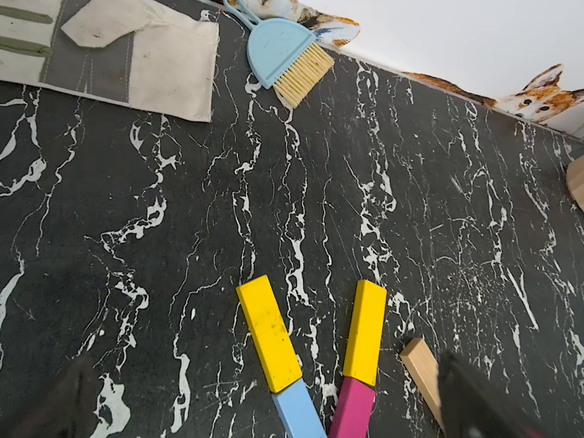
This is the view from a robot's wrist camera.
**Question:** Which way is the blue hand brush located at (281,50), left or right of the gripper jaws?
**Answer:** Right.

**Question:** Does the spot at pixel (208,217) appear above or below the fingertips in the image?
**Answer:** Above.

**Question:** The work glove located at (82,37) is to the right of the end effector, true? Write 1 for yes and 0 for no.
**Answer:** 0

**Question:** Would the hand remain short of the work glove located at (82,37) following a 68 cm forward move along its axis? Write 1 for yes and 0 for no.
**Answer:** 0

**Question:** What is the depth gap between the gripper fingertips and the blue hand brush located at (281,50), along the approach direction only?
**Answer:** 406 mm.

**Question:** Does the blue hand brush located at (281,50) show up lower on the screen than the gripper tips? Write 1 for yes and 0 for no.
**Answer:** 0.

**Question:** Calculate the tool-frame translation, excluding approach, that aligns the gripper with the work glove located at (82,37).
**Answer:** Left 185 mm / up 44 mm.

